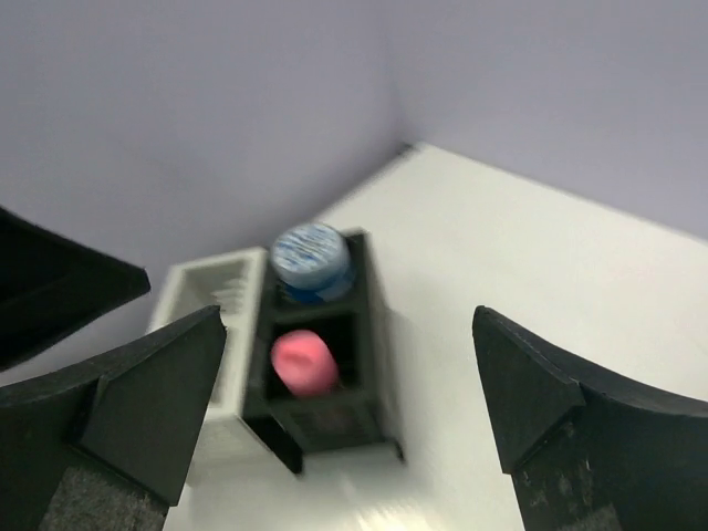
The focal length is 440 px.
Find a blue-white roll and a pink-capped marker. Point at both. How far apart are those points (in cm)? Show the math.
Blue-white roll: pixel (311, 260), depth ≈ 37.5 cm
Pink-capped marker: pixel (303, 362), depth ≈ 32.2 cm
Gap across the image ≈ 7.6 cm
Depth gap = 37.5 − 32.2 = 5.3 cm
Distance = √(gap across the image² + depth gap²) = √(7.6² + 5.3²) = 9.3 cm
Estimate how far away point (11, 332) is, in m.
0.170
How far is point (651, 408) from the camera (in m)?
0.064
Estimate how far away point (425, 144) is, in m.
0.777
